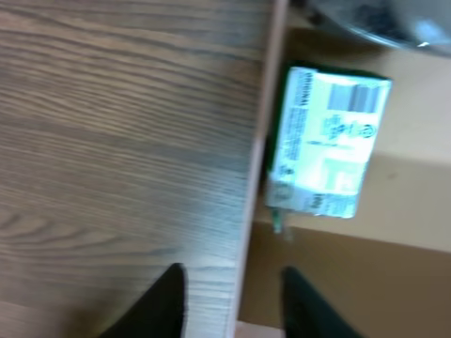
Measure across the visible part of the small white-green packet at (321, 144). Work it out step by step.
Actual span ≈ 8.0 cm
Opposite edges: (305, 211), (340, 71)
Apparent span = sqrt((340 - 305)^2 + (211 - 71)^2) = 144 px
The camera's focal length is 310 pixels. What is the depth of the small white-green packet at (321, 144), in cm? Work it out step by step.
Depth = focal length * actual span / apparent span = 310 * 8.0 / 144 = 17.2 cm
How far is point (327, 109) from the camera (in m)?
0.157
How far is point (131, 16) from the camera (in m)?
0.182
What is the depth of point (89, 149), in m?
0.225
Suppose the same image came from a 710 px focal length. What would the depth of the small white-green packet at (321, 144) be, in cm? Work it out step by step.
Depth = focal length * actual span / apparent span = 710 * 8.0 / 144 = 39.4 cm
